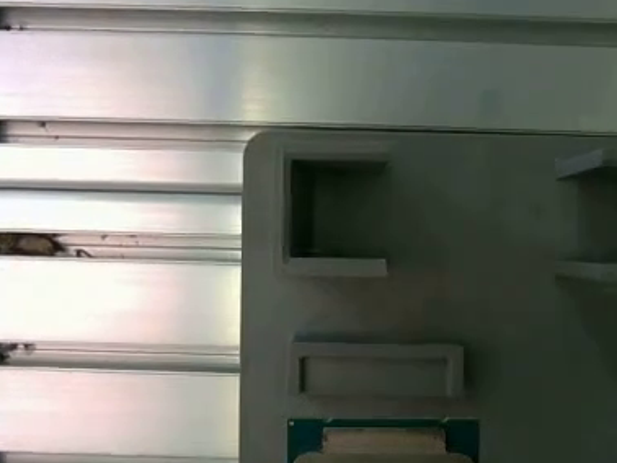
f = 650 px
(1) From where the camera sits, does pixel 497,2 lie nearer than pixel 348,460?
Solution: no
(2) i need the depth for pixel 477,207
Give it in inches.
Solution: The depth is 8.6 inches.
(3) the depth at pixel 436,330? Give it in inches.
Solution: 8.7 inches, roughly.
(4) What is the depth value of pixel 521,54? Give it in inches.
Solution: Looks like 8.9 inches.
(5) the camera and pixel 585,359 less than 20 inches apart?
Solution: yes
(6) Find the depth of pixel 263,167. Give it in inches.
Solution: The depth is 8.8 inches.
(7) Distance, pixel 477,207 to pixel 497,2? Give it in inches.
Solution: Estimated: 2.9 inches.
